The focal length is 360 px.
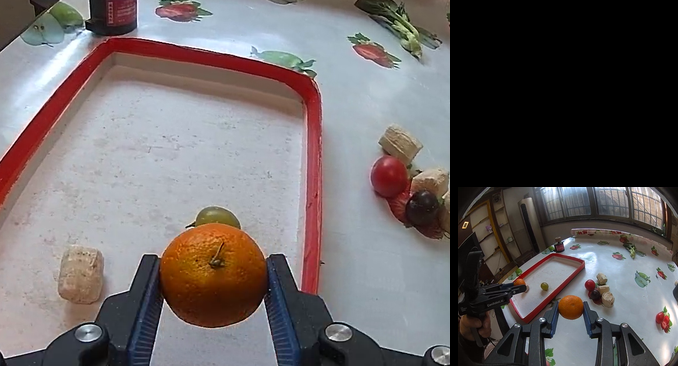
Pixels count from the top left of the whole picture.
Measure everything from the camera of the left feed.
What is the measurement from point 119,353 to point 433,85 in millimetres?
485

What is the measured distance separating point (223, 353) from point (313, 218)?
9.7 centimetres

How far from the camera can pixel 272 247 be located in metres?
0.226

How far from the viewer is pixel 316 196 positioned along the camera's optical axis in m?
0.223

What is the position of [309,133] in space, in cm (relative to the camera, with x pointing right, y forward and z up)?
(6.8, 28.6, 4.0)

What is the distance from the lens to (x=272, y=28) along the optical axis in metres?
0.433

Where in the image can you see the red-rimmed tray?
(315, 163)

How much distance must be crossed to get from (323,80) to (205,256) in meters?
0.313

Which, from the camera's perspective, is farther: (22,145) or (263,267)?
(22,145)

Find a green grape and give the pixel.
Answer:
(216, 217)

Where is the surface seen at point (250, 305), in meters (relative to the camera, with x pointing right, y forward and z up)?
(0.008, 0.108, -0.039)

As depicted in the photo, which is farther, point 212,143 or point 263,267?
point 212,143

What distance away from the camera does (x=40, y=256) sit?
197 mm

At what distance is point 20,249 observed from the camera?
19.6cm

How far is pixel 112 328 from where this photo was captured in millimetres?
83

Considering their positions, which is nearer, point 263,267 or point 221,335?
point 263,267

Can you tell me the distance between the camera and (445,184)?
0.845ft

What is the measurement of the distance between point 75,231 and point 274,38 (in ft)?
1.080

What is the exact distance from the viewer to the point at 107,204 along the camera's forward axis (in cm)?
22.9
